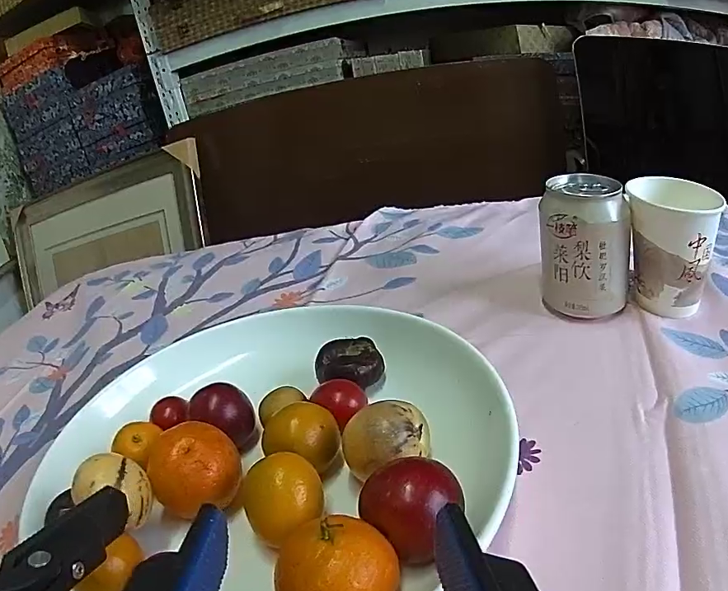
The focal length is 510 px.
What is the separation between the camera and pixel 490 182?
104.2 centimetres

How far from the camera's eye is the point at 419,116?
3.358 ft

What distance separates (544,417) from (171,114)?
116.7 cm

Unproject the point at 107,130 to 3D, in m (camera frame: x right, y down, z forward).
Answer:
(-0.687, -0.484, 1.226)

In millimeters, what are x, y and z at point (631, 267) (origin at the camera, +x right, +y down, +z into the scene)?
(188, -27, 325)

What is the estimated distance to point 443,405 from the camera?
254 mm

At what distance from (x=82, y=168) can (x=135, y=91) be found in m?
0.29

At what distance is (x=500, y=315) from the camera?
35.2cm

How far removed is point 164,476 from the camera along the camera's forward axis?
205 millimetres

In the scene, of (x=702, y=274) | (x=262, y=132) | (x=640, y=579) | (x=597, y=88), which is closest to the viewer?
(x=640, y=579)

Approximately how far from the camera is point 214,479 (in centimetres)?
20.8

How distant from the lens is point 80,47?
1.25m

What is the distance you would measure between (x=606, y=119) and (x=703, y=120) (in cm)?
21.7

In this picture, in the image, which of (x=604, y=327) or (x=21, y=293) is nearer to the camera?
(x=604, y=327)

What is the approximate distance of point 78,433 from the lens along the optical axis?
0.867 ft

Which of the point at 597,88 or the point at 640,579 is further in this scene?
the point at 597,88

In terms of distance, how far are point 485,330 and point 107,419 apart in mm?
254

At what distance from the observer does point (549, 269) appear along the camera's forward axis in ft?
1.10

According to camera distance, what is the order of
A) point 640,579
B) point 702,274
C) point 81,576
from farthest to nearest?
point 702,274 > point 640,579 > point 81,576

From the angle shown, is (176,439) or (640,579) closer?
(640,579)

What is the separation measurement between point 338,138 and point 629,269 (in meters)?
0.85

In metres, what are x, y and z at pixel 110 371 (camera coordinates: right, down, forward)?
(-0.206, 0.056, 0.375)

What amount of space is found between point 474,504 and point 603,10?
1.15 m
